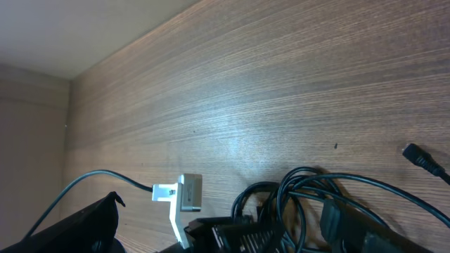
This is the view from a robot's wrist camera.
The small plug at column 419, row 157 lies roughly 23.3 centimetres from the fingertips.
